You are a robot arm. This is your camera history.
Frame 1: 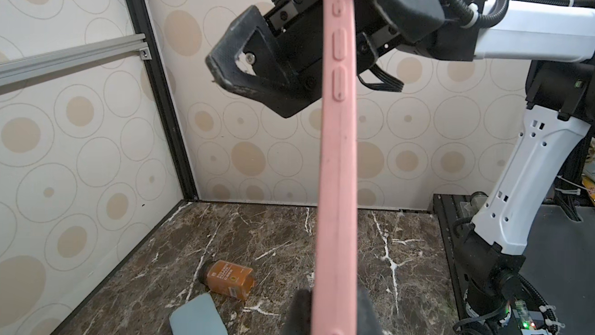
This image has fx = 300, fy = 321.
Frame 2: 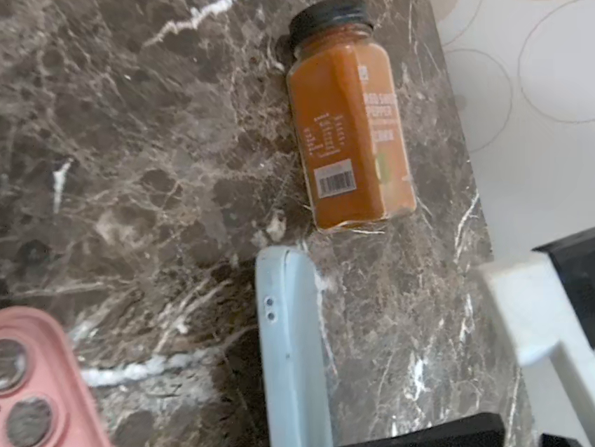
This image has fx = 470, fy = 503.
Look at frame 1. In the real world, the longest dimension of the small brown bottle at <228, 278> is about 4.0 in.
